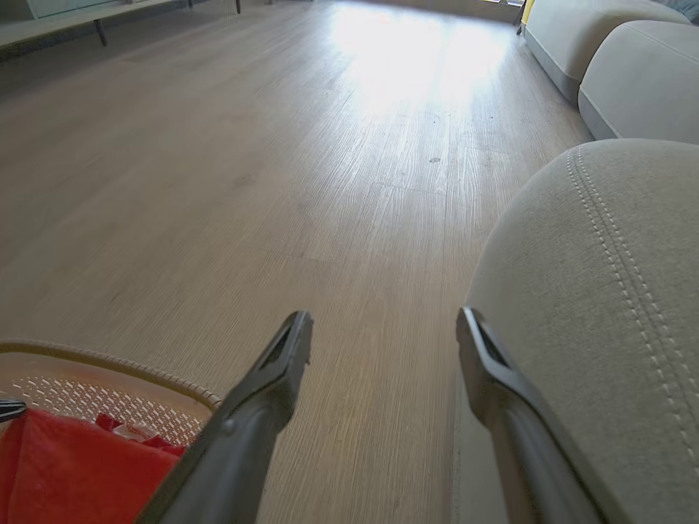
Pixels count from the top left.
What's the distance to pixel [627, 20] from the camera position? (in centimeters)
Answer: It's 105 centimeters away.
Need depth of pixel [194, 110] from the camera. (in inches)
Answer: The camera is 42 inches from pixel [194, 110].
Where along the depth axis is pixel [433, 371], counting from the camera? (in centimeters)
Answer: Roughly 50 centimeters from the viewpoint.
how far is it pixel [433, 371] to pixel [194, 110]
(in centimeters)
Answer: Approximately 99 centimeters.
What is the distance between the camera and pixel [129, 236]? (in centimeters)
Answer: Estimated at 66 centimeters.
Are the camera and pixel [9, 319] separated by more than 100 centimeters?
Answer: no
